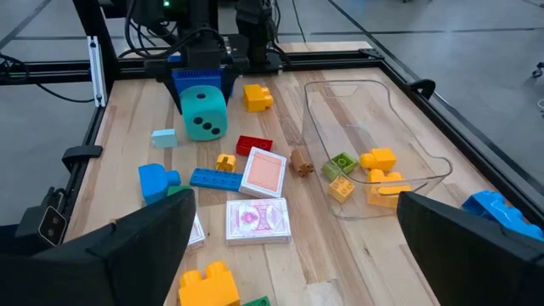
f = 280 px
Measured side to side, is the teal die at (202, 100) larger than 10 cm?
no
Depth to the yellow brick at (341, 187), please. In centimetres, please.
40.0 cm
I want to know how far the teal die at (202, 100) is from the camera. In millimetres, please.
503 mm
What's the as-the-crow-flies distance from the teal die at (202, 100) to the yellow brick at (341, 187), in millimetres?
287 mm
